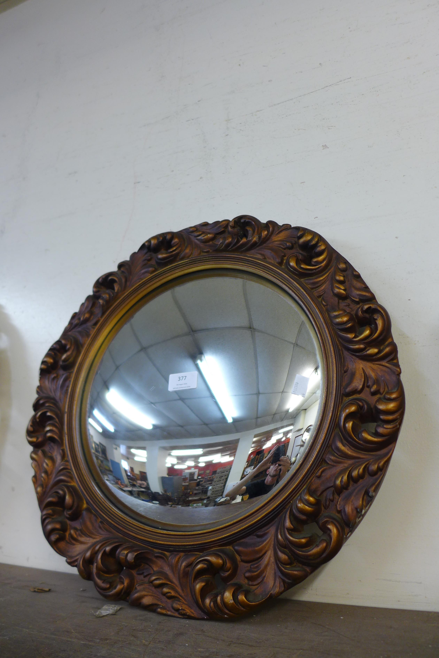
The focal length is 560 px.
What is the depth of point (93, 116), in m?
1.083
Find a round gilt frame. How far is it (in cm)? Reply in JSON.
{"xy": [297, 505], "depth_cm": 64.6}
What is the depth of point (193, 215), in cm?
91.8
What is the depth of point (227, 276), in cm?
81.5
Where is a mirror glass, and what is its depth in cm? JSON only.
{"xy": [206, 401], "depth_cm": 75.8}
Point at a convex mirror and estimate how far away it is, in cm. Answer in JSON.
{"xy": [214, 419], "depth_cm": 74.1}
